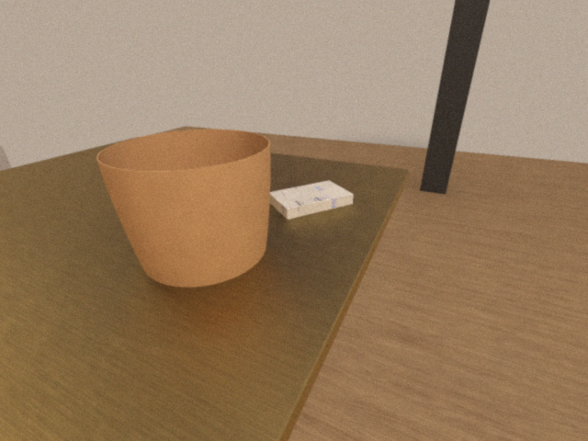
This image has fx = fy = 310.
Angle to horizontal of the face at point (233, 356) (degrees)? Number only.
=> 0
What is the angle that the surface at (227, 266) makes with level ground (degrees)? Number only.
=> 82
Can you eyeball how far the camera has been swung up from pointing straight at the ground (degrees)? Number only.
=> 62
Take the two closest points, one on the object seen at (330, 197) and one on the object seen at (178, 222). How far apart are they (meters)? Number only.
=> 0.064
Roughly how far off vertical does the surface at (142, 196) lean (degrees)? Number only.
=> 3
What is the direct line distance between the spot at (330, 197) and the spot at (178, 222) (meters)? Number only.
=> 0.350
